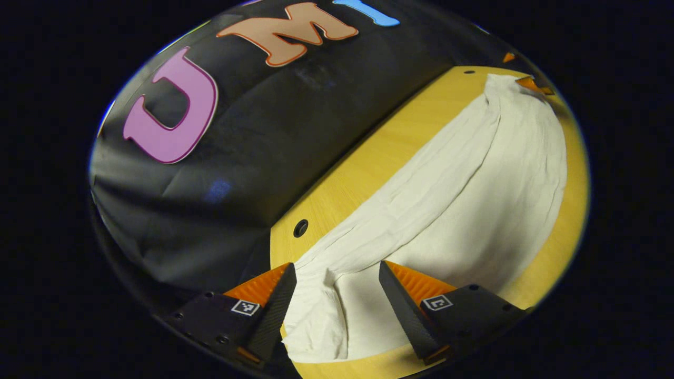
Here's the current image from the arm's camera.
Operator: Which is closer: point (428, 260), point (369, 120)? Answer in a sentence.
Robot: Point (428, 260) is nearer.
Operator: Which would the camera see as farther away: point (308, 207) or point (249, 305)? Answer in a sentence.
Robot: Point (308, 207), it's more distant.
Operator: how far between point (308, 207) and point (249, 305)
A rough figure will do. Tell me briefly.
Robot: Somewhere around 37 cm.
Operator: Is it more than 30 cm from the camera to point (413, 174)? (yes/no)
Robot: no
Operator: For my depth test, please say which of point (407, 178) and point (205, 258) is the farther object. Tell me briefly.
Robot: Looks like point (205, 258).
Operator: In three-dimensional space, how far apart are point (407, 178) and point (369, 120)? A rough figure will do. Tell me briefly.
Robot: Close to 28 cm.
